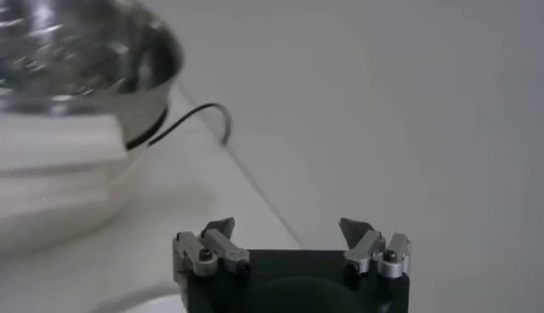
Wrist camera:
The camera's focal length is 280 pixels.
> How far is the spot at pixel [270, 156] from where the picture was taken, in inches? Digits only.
21.6
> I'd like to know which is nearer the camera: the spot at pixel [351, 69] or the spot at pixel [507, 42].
spot at pixel [507, 42]
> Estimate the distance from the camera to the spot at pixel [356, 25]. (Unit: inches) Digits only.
16.8
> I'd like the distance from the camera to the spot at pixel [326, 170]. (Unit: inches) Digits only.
19.1
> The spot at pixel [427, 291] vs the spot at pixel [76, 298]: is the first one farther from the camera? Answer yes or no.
yes
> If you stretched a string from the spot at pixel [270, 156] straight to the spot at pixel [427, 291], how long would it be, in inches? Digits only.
13.1
